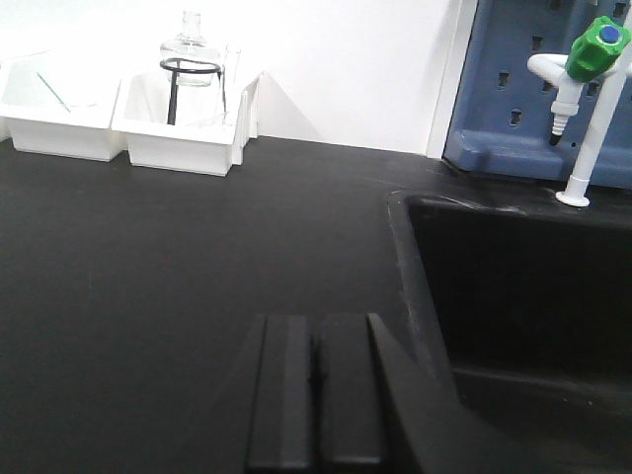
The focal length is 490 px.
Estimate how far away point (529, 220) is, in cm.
63.6
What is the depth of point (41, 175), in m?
0.60
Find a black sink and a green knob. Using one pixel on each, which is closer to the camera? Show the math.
Black sink: pixel (524, 285), depth: about 66.9 cm
Green knob: pixel (592, 44), depth: about 42.2 cm
Compare the depths: 42.2 < 66.9
Closer: green knob
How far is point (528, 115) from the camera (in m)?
0.77
